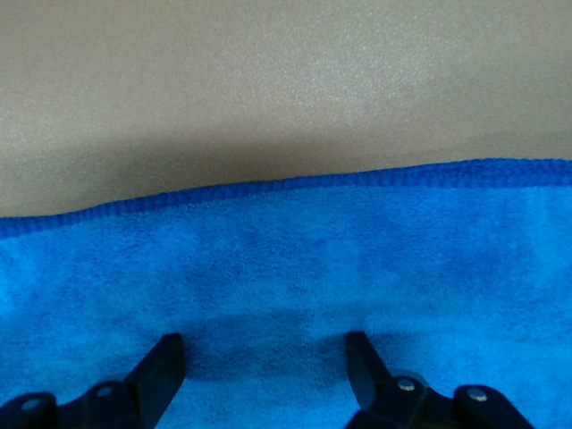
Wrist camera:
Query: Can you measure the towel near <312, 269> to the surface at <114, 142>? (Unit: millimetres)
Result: Roughly 87 mm in a straight line.
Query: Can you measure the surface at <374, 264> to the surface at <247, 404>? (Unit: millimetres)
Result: Roughly 82 mm in a straight line.
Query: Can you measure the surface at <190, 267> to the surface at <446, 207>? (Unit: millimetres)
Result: Roughly 100 mm in a straight line.
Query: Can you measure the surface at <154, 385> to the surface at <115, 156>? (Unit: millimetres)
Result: Roughly 83 mm in a straight line.
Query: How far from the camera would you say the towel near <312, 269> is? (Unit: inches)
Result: Somewhere near 5.4 in.
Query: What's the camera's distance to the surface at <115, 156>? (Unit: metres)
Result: Depth: 0.126 m.
